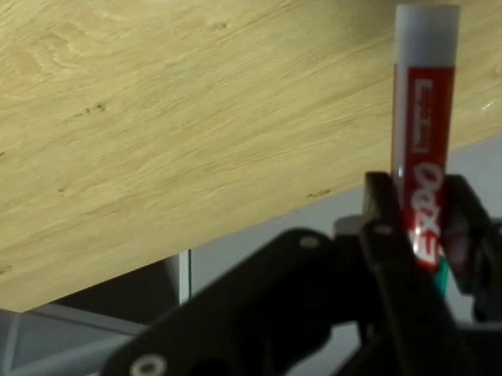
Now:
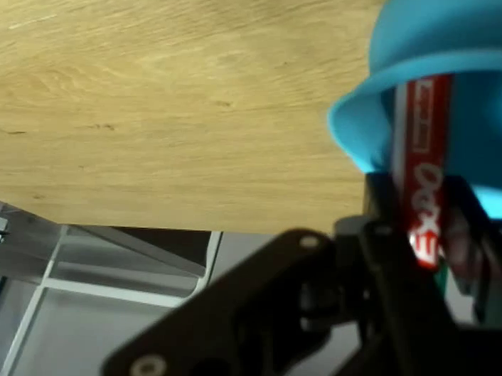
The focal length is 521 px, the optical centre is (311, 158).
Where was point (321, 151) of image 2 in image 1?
[310, 63]
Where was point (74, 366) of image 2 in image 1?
out of view
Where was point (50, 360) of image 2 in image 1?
out of view
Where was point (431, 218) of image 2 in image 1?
moved
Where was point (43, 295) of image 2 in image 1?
out of view
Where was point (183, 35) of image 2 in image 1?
out of view
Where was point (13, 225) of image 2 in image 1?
out of view
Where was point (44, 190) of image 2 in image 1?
[12, 253]
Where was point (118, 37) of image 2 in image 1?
out of view
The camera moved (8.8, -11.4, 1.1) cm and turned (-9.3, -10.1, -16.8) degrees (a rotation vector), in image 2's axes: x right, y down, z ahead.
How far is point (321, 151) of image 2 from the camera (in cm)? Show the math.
Same point in image 1: (310, 63)
Lens distortion: small
Corrected for the turn = (310, 63) rotated by (9.3, 10.1, 16.8) degrees = (446, -12)
Shift in y = -12 - 151 = -163 px
Pixels from centre = -12 - 158 = -170 px
Depth = (focal length · move down - pixels from centre · move ahead) / shift = (521 · (-11.4) - (-170) · 1.1) / (-163) = (-5939.4 - (-187)) / (-163) = -5752.4 / (-163) = 35.3 cm
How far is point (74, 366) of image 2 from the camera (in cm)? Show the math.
Same point in image 1: out of view, so can't triangulate
Depth by eye ≈ 123.6 cm
